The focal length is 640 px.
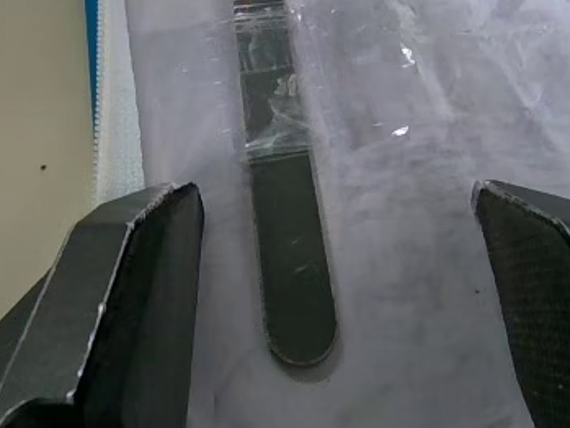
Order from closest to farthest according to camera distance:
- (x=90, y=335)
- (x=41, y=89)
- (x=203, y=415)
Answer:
(x=90, y=335), (x=203, y=415), (x=41, y=89)

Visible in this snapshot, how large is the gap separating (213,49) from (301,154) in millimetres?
27

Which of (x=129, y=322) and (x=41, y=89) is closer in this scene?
(x=129, y=322)

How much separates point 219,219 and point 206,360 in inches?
0.88

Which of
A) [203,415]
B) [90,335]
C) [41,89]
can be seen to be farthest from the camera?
[41,89]

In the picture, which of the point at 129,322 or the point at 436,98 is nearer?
the point at 129,322

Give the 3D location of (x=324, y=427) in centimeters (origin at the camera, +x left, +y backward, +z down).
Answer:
(-0.5, -9.5, 3.0)

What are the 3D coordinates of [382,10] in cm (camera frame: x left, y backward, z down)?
(-1.9, -12.6, -4.0)

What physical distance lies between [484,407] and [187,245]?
0.162 ft

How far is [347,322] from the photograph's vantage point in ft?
0.333

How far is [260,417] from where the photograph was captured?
9.5 cm

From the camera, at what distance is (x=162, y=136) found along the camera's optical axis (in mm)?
111

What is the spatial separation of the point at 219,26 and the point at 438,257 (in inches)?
2.31

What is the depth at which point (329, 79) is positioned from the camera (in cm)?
11.8

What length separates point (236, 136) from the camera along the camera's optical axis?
0.368 ft

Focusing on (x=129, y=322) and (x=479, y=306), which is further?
(x=479, y=306)

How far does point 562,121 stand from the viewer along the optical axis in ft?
0.389

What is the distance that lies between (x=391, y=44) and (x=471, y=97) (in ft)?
0.059

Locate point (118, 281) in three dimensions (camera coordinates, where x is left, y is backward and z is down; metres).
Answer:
(0.017, -0.066, 0.007)

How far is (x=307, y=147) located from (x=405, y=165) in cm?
1.7

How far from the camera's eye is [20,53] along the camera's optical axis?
11.9cm

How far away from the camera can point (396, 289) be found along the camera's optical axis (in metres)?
0.104

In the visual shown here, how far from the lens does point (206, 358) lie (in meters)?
0.098
